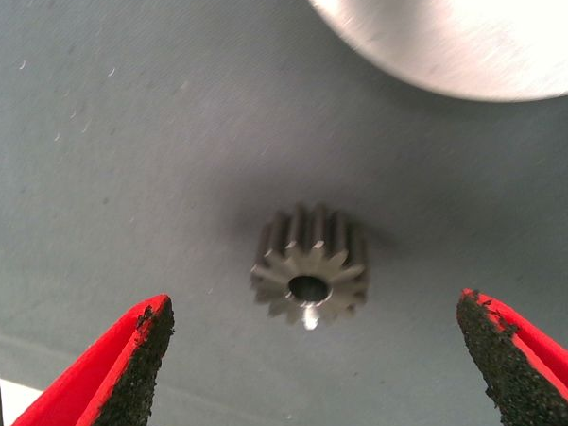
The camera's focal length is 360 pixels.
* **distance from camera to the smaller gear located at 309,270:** 12.2 centimeters.
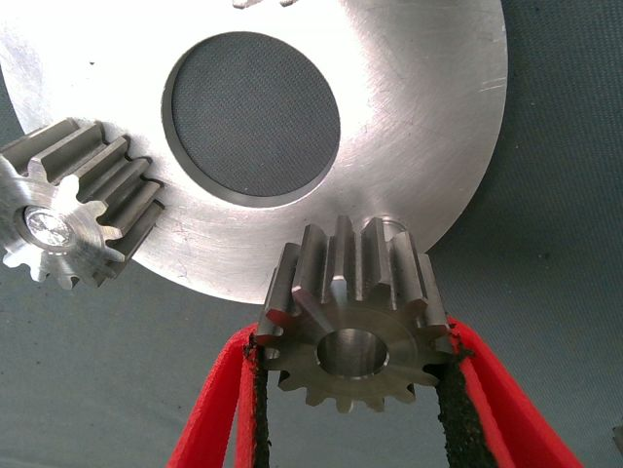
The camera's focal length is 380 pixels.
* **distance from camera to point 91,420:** 21.3 centimeters.
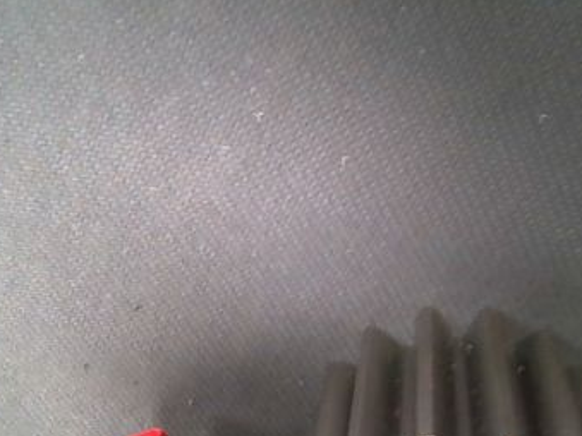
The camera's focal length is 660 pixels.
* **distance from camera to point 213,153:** 8.1 centimeters.
